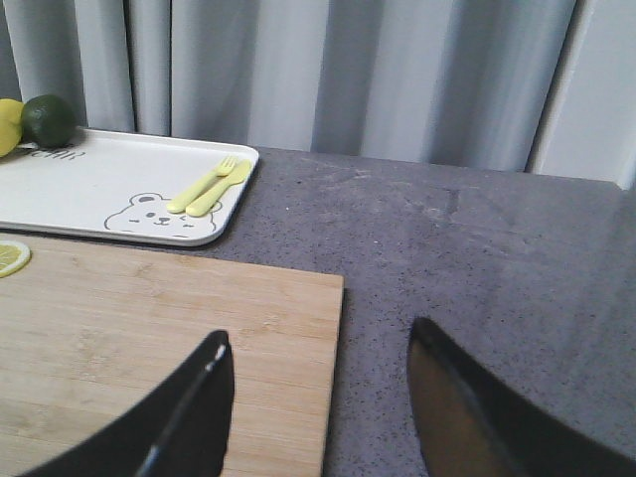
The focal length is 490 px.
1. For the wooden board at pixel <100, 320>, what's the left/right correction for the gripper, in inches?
left: 6.4
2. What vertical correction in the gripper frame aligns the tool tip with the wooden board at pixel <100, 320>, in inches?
down: 4.8
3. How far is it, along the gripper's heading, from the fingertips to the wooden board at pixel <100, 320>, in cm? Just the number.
21.9
